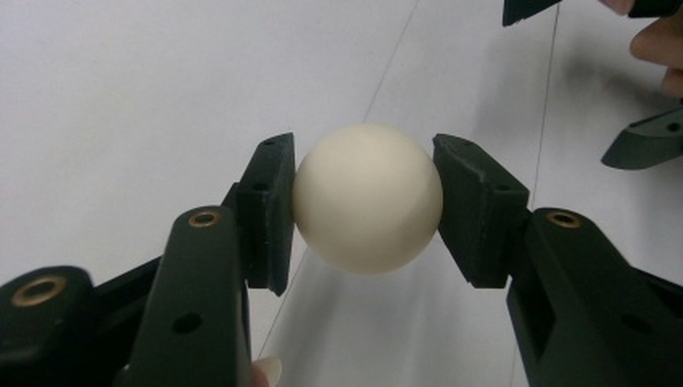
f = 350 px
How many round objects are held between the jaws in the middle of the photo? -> There is one round object held between the jaws.
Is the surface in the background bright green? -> No, it is whitish-grey.
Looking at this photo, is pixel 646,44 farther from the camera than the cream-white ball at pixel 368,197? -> yep
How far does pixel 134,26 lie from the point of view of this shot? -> about 8 inches
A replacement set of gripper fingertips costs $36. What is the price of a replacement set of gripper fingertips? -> A replacement set of gripper fingertips costs $36.
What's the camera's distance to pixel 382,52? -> about 8 inches
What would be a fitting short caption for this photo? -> Pale ball held by a dark gripper
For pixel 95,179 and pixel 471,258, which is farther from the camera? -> pixel 95,179
